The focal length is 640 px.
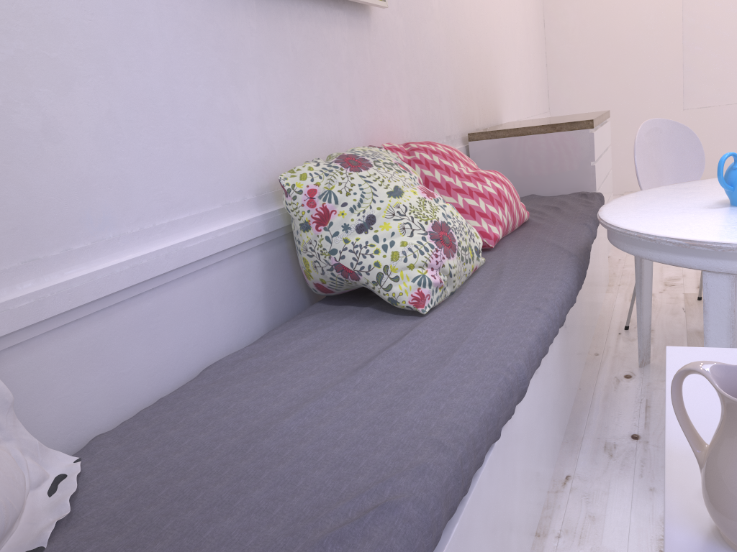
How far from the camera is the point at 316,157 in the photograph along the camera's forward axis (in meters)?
2.08

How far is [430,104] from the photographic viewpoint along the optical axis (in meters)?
3.08

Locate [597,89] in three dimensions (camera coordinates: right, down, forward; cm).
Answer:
(212, -173, 591)

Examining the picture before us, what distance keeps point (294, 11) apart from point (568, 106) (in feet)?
15.3

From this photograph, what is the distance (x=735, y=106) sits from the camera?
18.0ft

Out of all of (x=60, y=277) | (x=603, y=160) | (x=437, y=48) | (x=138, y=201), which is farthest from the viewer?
(x=603, y=160)

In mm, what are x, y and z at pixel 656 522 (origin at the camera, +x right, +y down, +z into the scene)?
(671, 577, 1489)

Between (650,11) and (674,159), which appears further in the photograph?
(650,11)

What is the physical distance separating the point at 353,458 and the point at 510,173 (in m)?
2.71

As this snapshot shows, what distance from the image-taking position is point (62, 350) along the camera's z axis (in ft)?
3.96

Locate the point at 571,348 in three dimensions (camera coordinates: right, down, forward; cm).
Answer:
(67, 24, 209)

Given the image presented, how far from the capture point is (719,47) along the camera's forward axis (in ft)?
18.2

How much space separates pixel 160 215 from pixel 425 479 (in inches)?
34.3

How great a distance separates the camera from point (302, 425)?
3.74 feet

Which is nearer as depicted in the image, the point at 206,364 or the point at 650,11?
the point at 206,364

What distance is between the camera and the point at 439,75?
3.21 m

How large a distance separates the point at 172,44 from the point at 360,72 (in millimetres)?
1023

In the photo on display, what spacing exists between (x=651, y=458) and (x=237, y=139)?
142 centimetres

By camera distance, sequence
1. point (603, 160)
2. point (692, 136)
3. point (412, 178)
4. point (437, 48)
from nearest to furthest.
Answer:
1. point (412, 178)
2. point (692, 136)
3. point (437, 48)
4. point (603, 160)

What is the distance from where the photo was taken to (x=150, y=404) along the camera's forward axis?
1.41 meters

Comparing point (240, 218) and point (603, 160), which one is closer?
point (240, 218)

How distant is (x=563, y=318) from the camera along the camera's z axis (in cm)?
169

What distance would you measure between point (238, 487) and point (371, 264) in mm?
813
